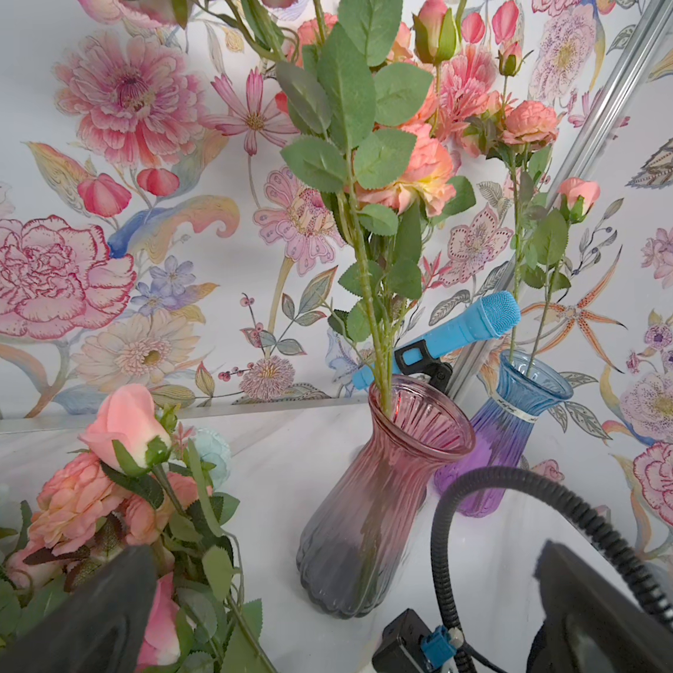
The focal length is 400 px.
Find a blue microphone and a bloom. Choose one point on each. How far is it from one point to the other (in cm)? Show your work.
Blue microphone: at (491, 315), depth ≈ 44.9 cm
Bloom: at (36, 278), depth ≈ 39.8 cm
Offset across the image ≈ 47.7 cm
Depth offset = 44.9 - 39.8 = 5.1 cm
Total distance = √(offset across the image² + depth offset²) = √(47.7² + 5.1²) = 48.0 cm
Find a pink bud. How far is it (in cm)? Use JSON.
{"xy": [472, 23], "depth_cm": 50.3}
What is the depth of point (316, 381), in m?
0.69
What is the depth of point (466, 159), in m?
0.61
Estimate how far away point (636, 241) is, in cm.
66.5
